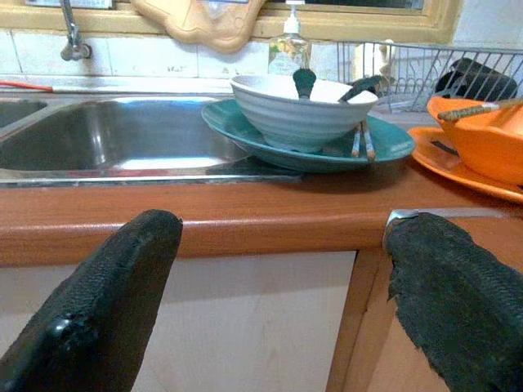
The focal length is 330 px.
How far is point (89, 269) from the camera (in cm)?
6.5
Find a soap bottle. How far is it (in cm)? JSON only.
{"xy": [289, 49], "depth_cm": 60.7}
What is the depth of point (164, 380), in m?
0.368
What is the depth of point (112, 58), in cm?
70.6
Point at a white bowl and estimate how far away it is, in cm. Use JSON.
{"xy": [291, 122], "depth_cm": 31.2}
